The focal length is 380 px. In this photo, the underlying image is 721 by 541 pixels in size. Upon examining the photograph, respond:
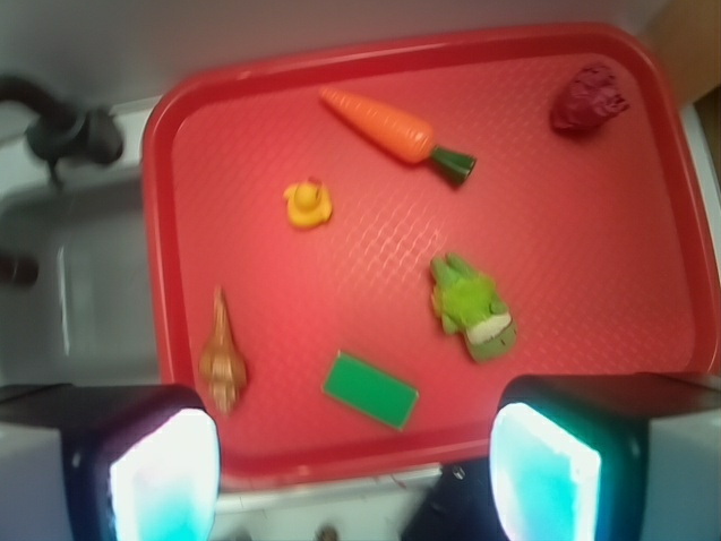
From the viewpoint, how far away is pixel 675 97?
0.272 meters

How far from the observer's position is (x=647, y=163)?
0.280 meters

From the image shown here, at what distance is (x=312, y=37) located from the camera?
27.2 centimetres

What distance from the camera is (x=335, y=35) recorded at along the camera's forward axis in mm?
273

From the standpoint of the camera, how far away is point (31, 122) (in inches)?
11.47

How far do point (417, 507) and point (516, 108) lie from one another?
0.990 ft

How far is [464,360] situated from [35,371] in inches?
13.48

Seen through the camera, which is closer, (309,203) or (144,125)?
(309,203)

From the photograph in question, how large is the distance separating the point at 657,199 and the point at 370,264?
0.739 feet

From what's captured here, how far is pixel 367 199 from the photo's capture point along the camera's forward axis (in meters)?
0.277

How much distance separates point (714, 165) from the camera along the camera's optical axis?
11.26 inches

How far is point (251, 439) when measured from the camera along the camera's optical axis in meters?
0.259

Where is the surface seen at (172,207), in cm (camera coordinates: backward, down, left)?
(-27.7, -4.8, 14.4)

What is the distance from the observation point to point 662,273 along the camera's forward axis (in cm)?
27.1

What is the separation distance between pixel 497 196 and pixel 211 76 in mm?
237

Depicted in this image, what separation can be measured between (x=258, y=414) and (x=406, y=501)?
0.124m

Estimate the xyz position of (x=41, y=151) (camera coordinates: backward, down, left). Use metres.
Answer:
(-0.267, -0.096, 0.253)

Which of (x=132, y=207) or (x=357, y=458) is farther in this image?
(x=132, y=207)

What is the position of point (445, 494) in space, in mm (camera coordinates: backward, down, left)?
(-247, 151, -58)

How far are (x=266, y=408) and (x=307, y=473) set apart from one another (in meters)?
0.053

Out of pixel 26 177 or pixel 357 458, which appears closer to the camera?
pixel 357 458
